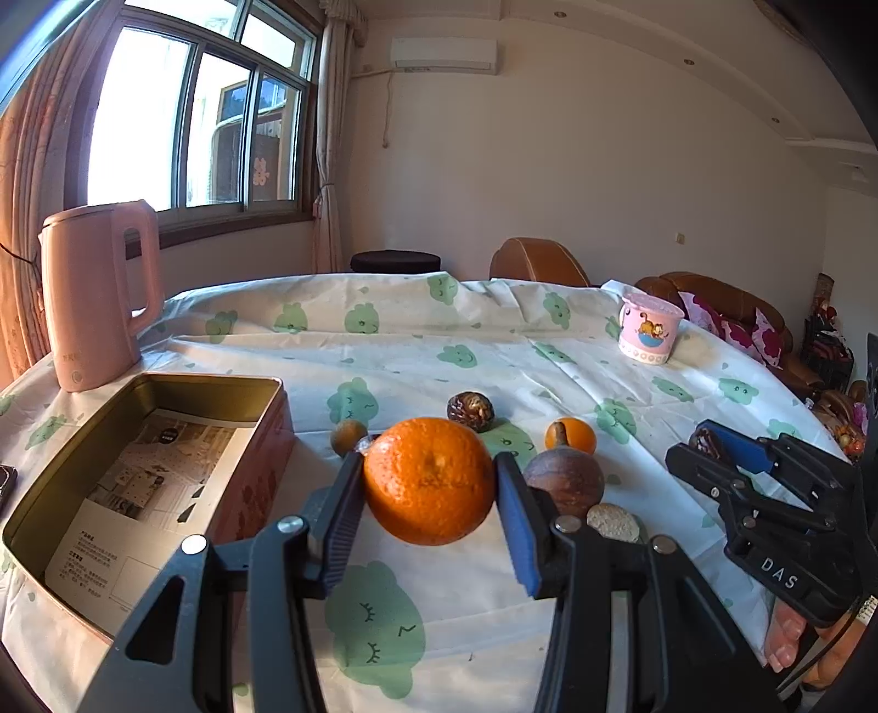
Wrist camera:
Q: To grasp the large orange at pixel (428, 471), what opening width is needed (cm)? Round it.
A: 4
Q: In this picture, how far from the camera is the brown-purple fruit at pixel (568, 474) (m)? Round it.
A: 0.16
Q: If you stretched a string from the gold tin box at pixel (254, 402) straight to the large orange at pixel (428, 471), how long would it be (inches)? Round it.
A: 7
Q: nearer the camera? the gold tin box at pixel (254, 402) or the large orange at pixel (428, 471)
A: large orange
